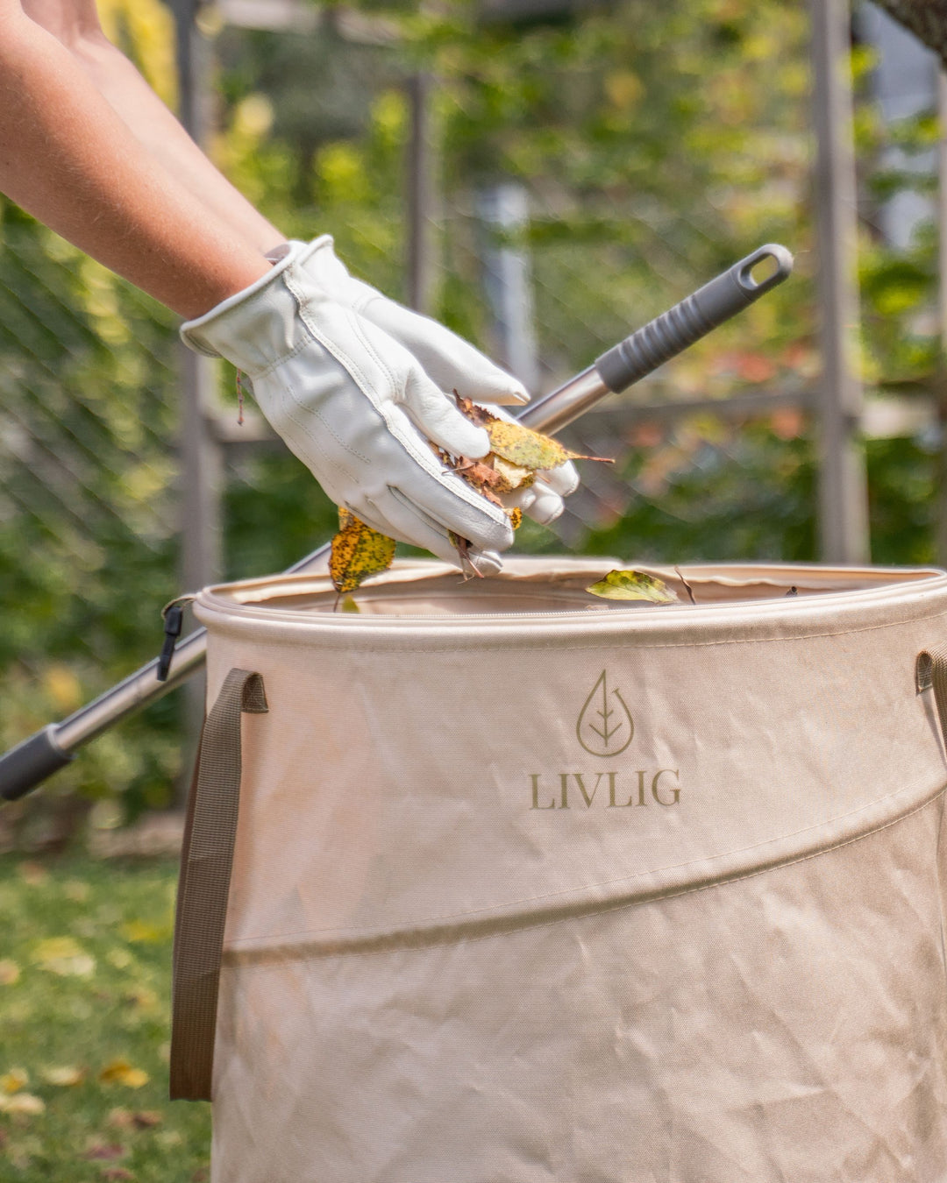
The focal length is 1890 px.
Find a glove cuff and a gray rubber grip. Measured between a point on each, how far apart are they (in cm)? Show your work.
Glove cuff: at (251, 322), depth ≈ 108.7 cm
Gray rubber grip: at (690, 318), depth ≈ 118.6 cm
Offset across the image ≈ 26.5 cm
Depth offset = 118.6 - 108.7 = 9.9 cm
Distance = √(offset across the image² + depth offset²) = √(26.5² + 9.9²) = 28.3 cm
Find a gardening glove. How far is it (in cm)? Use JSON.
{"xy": [359, 409], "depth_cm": 108.7}
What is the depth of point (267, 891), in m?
1.055
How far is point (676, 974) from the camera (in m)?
0.988
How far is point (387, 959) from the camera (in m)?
1.006
